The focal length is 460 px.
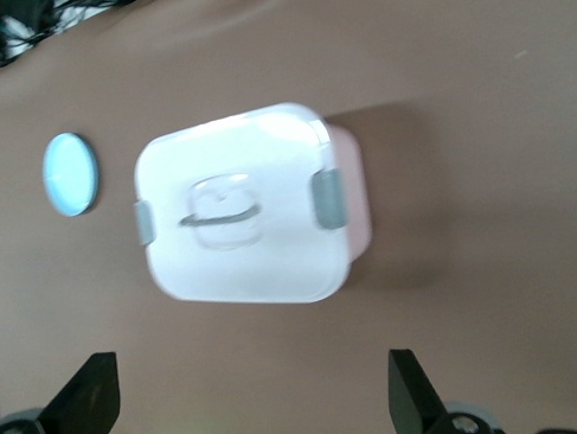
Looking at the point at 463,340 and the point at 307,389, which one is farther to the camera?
the point at 307,389

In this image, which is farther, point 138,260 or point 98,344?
point 98,344

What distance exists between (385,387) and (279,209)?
329 millimetres

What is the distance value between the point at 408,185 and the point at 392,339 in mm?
224

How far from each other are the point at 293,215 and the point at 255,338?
34.7 centimetres

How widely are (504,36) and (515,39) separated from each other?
1.4cm

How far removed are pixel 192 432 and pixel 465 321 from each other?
615mm

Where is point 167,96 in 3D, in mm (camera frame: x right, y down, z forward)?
(-224, -223, 838)

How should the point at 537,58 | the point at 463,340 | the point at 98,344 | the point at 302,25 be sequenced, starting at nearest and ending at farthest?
1. the point at 537,58
2. the point at 463,340
3. the point at 302,25
4. the point at 98,344

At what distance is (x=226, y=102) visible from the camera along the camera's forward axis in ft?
2.508

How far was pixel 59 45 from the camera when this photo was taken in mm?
995

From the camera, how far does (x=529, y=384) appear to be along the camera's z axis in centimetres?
57.7

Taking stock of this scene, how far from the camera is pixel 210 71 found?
2.538 ft

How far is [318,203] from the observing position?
0.519 metres

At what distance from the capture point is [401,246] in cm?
63.8

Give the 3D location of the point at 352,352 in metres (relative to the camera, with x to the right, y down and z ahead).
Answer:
(0.097, 0.205, 0.707)

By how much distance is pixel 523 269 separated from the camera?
0.559 meters

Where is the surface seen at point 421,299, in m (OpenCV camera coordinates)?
(0.181, 0.112, 0.635)

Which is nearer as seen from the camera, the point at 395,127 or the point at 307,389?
the point at 395,127

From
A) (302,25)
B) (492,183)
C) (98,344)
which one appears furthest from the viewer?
(98,344)

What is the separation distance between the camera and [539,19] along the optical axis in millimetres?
506

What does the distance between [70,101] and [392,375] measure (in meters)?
1.048

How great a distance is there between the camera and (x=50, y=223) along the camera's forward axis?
3.675ft
